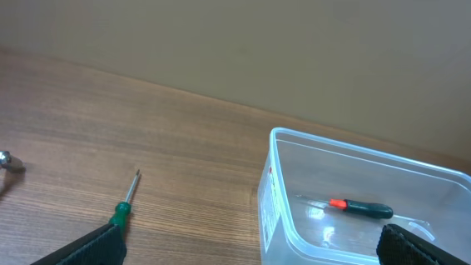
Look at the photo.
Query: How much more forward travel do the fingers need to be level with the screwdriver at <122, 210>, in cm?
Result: 14.5 cm
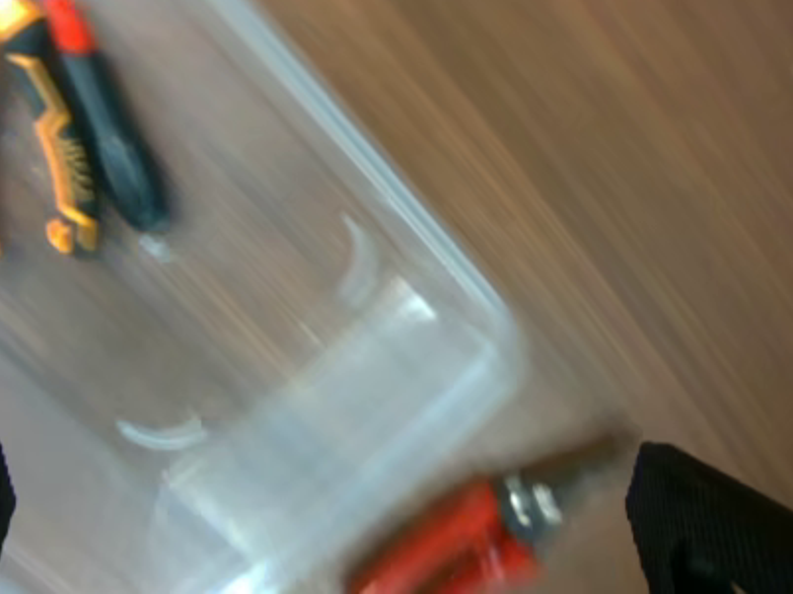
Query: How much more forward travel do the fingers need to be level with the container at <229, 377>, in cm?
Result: 16.9 cm
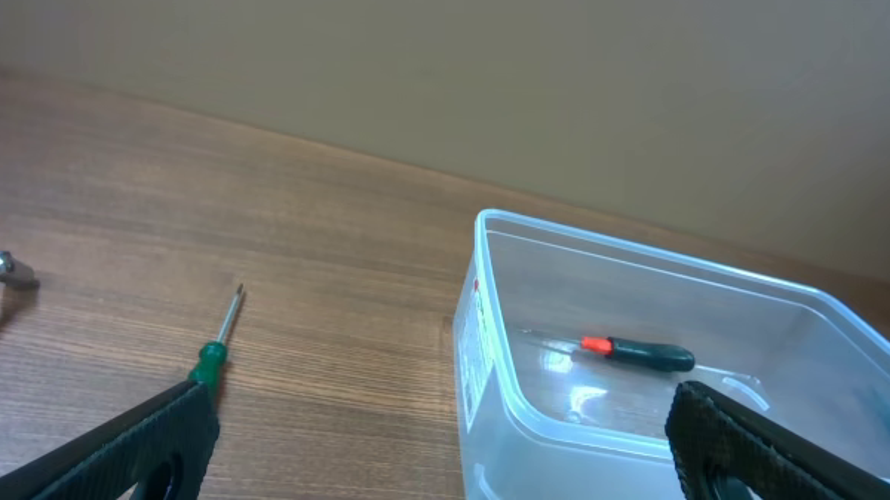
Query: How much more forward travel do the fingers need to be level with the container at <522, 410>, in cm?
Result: 7.7 cm
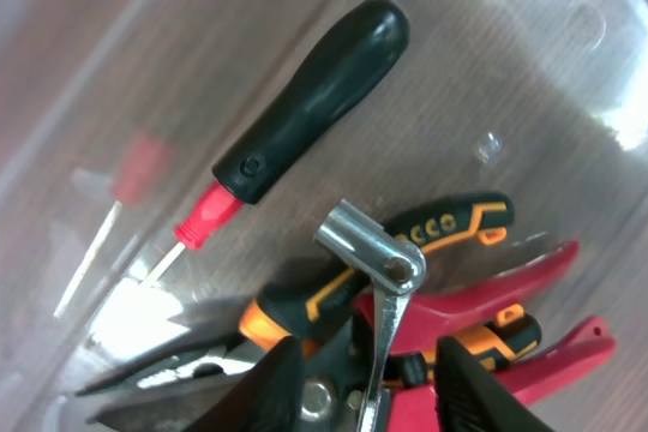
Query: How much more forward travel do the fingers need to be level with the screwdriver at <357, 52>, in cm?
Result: 5.6 cm
